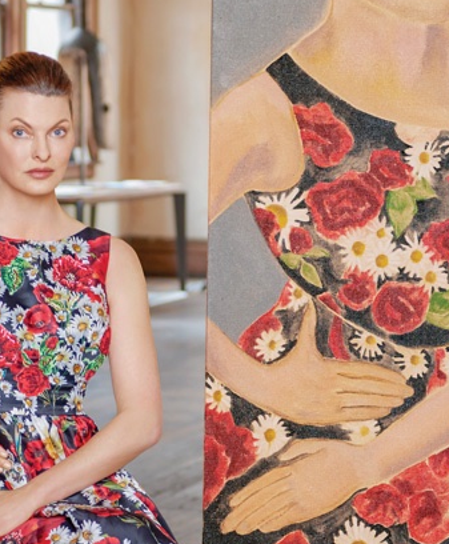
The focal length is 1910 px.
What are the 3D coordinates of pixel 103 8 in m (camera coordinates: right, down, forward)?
(-0.97, -2.09, 15.31)

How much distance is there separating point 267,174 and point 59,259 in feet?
1.91

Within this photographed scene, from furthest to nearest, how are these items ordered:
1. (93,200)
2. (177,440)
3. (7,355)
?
(93,200)
(177,440)
(7,355)

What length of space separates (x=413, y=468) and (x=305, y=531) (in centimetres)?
24

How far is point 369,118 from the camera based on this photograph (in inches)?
143

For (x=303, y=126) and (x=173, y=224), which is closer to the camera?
(x=303, y=126)

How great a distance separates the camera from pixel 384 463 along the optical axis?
363 centimetres

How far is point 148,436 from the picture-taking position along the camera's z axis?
10.3 feet

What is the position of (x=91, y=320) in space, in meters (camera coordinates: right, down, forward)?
(-0.22, 0.08, 3.21)

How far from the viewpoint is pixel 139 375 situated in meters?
3.18

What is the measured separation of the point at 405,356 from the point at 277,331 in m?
0.25

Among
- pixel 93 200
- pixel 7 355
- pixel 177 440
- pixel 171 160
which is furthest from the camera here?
pixel 171 160

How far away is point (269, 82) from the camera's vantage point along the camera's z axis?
3626mm

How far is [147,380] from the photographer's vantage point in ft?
10.4

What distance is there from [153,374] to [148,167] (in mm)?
12848

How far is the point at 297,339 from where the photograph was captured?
364 cm

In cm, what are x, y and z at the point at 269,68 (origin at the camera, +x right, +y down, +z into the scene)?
(9, -38, 363)

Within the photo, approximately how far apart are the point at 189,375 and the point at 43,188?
7.64 meters

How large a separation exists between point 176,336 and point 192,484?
4.44m

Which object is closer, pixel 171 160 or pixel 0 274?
pixel 0 274

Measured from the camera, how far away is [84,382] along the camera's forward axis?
325 cm

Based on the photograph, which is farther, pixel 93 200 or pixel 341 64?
pixel 93 200

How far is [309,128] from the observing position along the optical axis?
143 inches
